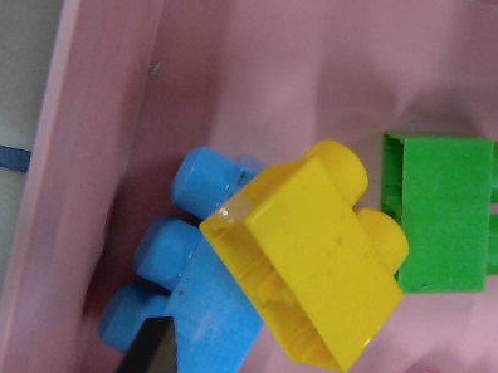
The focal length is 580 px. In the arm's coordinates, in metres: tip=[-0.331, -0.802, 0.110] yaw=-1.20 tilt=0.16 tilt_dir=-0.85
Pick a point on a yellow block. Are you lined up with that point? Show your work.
Yellow block: at (313, 264)
Going straight down, the gripper lands at: (342, 294)
Offset right in the picture ≈ -0.010 m
Offset up in the picture ≈ 0.011 m
Picture right, in the arm's axes = (cos(yaw), sin(yaw)) = (cos(-1.20), sin(-1.20)) = (0.362, -0.932)
Picture up, in the arm's axes = (-sin(yaw), cos(yaw)) = (0.932, 0.362)
Move = offset right × picture right + offset up × picture up = -0.010 × (0.362, -0.932) + 0.011 × (0.932, 0.362) = (0.007, 0.013) m
Goal = tip + move = (-0.331, -0.802) + (0.007, 0.013) = (-0.324, -0.789) m
Distance to move = √(0.007² + 0.013²) = 0.015 m
Lined up (within 0.02 m)? 0.015 < 0.02, so yes
